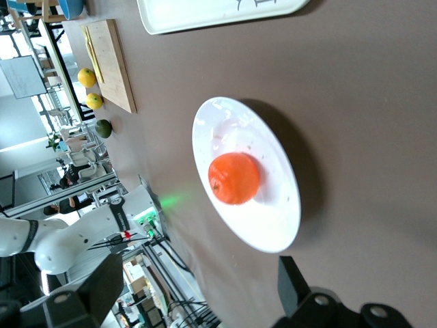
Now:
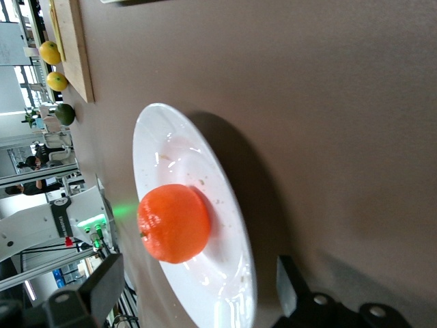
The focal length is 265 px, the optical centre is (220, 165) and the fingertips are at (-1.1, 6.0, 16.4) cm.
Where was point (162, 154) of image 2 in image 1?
[215, 135]
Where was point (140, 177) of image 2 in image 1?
[198, 156]
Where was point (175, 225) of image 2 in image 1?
[237, 176]
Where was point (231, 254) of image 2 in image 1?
[277, 190]
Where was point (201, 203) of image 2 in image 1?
[251, 161]
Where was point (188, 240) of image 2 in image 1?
[247, 186]
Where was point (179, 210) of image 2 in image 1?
[238, 166]
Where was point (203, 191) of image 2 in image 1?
[250, 153]
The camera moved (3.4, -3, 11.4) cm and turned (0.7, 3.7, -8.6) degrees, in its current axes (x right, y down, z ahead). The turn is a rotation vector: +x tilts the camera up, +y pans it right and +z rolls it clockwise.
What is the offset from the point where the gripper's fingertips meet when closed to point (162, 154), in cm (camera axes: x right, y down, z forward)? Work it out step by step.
In image 1: (215, 135)
Lens distortion: small
Without the rotation = (215, 135) rotated by (-0.7, -3.7, 8.6) degrees = (202, 136)
Shift in x = 202 - 162 = 40 px
Pixels from centre = 202 - 220 = -18 px
Depth = (focal length · move right - pixels from centre · move ahead) / shift = (265 · 3.4 - (-18) · 11.4) / 40 = (901 - (-205.2)) / 40 = 1106.2 / 40 = 27.7 cm
Right of the camera = (x - centre x) · depth / focal length = (162 - 220) · 27.7 / 265 = -6.1 cm
Down from the camera = (y - centre y) · depth / focal length = (154 - 165) · 27.7 / 265 = -1.1 cm
From the fingertips = (right, down, depth) - fingertips = (-6.1, -1.1, 27.7) - (-1.1, 6.0, 16.4) = (-5.0, -7.1, 11.3) cm
Between the fingers? no
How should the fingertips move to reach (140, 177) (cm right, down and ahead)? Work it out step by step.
In image 1: (198, 156)
Lens distortion: small
Without the rotation = (198, 156) rotated by (-0.7, -3.7, 8.6) degrees = (182, 155)
Shift in x = 182 - 140 = 42 px
Pixels from centre = 182 - 220 = -38 px
Depth = (focal length · move right - pixels from centre · move ahead) / shift = (265 · 3.4 - (-38) · 11.4) / 42 = (901 - (-433.2)) / 42 = 1334.2 / 42 = 31.8 cm
Right of the camera = (x - centre x) · depth / focal length = (140 - 220) · 31.8 / 265 = -9.6 cm
Down from the camera = (y - centre y) · depth / focal length = (177 - 165) · 31.8 / 265 = 1.4 cm
From the fingertips = (right, down, depth) - fingertips = (-9.6, 1.4, 31.8) - (-1.1, 6.0, 16.4) = (-8.5, -4.6, 15.4) cm
Between the fingers? no
